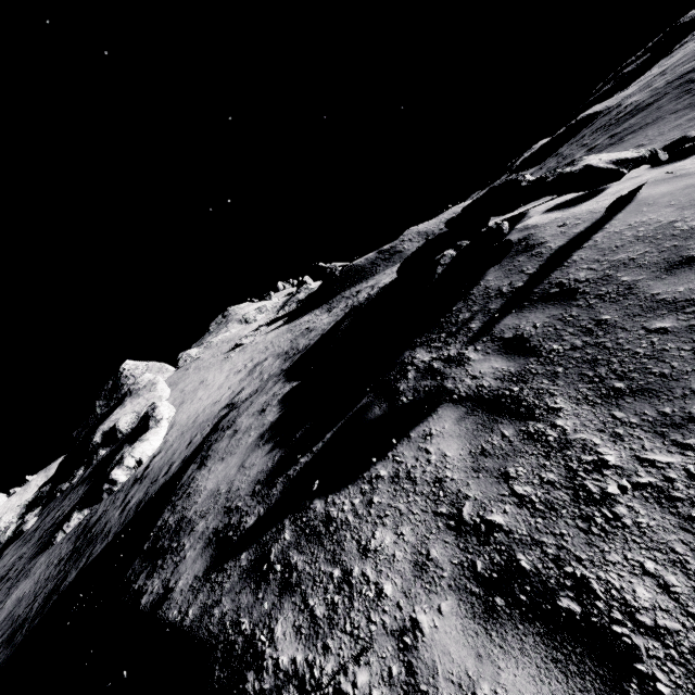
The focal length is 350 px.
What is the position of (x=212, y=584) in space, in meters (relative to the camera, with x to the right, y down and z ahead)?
(-1.57, 2.75, 4.03)

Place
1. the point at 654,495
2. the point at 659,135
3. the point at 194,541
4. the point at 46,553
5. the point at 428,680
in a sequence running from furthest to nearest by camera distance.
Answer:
the point at 46,553 → the point at 659,135 → the point at 194,541 → the point at 654,495 → the point at 428,680

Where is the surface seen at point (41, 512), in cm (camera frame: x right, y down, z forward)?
(-2599, 1399, 2955)

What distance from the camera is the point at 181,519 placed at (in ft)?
22.4

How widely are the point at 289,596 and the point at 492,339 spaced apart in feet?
13.5

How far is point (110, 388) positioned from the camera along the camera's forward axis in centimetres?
4984

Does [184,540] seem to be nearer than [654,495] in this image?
No

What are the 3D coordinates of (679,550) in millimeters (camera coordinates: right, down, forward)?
(2072, 1265, 2170)

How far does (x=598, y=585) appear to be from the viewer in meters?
2.21

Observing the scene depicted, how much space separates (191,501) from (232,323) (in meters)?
53.2

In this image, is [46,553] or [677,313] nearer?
[677,313]

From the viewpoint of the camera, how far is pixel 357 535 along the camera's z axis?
3.40 m

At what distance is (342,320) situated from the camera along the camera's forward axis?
12711mm

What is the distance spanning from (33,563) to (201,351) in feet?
116

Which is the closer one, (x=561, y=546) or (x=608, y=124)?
(x=561, y=546)

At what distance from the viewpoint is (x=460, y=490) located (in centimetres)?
328

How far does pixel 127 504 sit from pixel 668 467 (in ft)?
67.6

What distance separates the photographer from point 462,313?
630 cm

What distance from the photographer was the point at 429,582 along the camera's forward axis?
271 centimetres

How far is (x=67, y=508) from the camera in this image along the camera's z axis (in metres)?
24.0

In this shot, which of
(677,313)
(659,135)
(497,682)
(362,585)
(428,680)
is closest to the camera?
(497,682)

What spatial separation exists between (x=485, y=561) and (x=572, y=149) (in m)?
24.0

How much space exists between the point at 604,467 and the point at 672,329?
5.79ft
